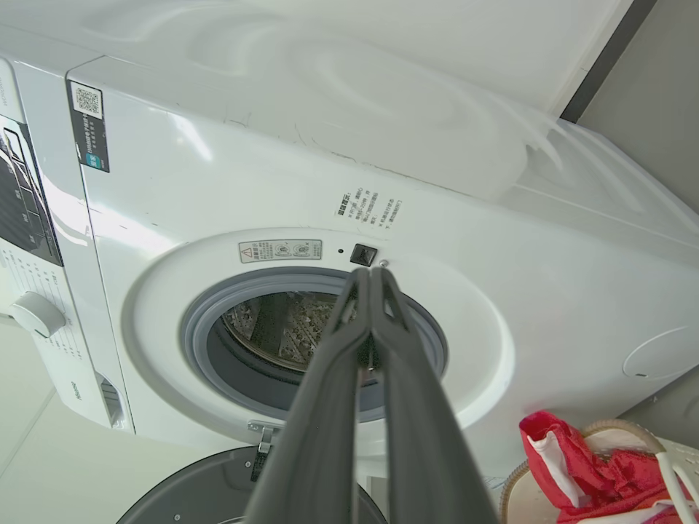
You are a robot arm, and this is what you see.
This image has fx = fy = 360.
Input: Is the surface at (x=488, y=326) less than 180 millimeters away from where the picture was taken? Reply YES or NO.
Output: NO
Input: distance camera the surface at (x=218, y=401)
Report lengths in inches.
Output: roughly 22.3 inches
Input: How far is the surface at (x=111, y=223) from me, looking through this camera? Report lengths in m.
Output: roughly 0.323 meters
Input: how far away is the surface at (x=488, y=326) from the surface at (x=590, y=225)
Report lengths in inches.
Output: roughly 6.2 inches
